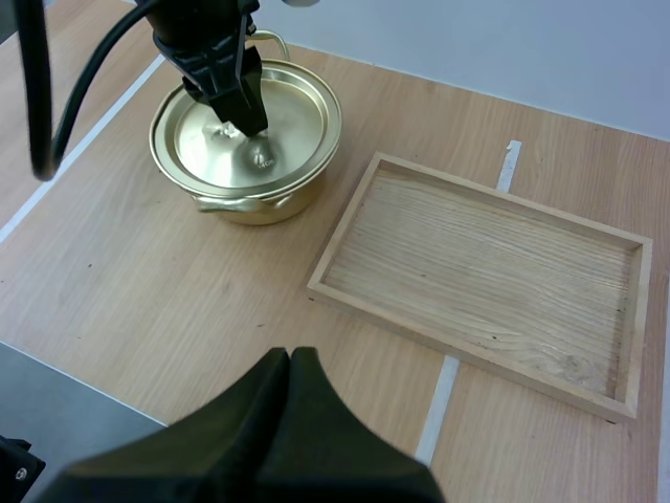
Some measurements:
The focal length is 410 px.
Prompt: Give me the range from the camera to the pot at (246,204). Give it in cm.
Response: 30.6 centimetres

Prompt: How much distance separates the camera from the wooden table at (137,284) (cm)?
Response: 37.2 centimetres

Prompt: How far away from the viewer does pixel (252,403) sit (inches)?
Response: 3.1 inches

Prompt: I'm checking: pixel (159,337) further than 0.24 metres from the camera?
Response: yes

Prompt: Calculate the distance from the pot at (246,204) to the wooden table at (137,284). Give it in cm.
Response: 14.9 centimetres

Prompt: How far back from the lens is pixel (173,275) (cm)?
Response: 37.5 centimetres

